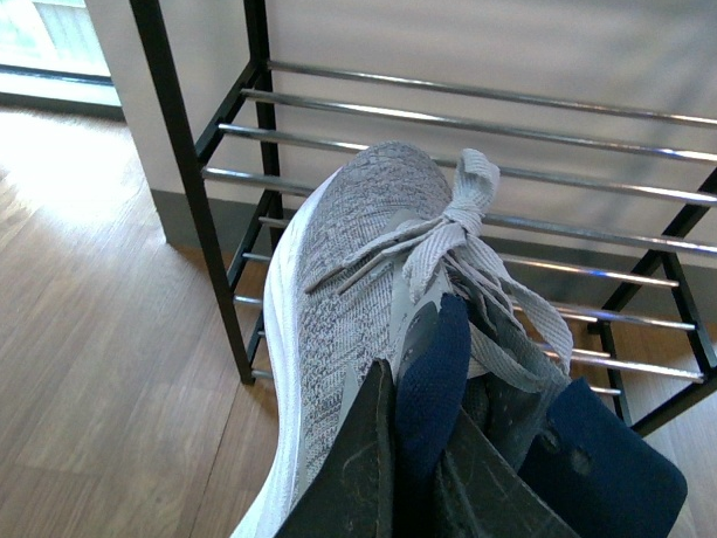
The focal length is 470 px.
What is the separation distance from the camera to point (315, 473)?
113 mm

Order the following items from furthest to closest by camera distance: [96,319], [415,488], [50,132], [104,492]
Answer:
1. [50,132]
2. [96,319]
3. [104,492]
4. [415,488]

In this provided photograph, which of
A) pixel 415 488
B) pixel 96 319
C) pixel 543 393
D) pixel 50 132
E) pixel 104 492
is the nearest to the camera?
pixel 415 488

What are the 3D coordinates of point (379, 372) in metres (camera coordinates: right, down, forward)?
(0.004, 0.019, 0.085)

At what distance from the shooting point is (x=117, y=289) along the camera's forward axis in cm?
72.8

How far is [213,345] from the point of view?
667mm

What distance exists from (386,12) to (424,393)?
457 millimetres

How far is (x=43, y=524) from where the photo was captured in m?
0.52

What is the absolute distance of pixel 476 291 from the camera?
13.0 centimetres

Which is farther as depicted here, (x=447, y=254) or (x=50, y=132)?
(x=50, y=132)

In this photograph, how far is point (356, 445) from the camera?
0.226 ft

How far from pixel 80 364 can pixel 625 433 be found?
0.70 meters

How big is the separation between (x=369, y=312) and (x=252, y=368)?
0.50m

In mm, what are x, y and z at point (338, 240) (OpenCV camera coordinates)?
(-7, -9, 153)

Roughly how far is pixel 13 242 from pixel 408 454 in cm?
93.1

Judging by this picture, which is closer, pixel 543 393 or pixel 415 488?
pixel 415 488

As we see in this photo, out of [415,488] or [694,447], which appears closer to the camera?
[415,488]

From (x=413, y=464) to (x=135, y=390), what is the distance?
64.4 centimetres

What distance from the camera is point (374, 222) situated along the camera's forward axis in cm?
15.6

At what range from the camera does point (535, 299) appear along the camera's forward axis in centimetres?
13.6

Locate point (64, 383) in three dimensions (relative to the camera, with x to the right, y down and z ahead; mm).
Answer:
(-398, 155, 622)

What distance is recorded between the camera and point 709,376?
453mm
